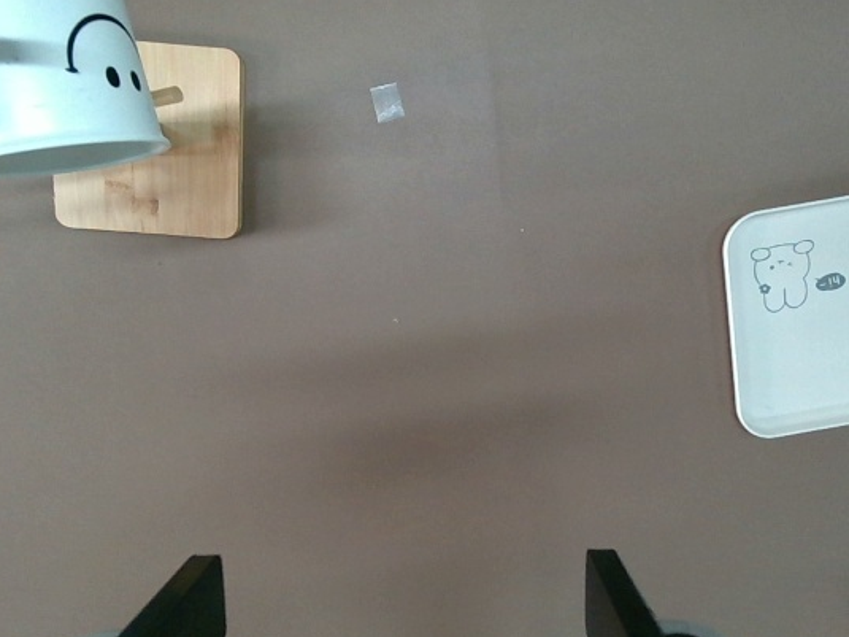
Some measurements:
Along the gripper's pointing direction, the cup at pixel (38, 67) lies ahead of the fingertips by 110 mm.
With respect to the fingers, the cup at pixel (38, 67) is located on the left.
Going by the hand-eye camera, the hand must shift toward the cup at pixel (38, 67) up.
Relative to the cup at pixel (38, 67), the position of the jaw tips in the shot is lower.
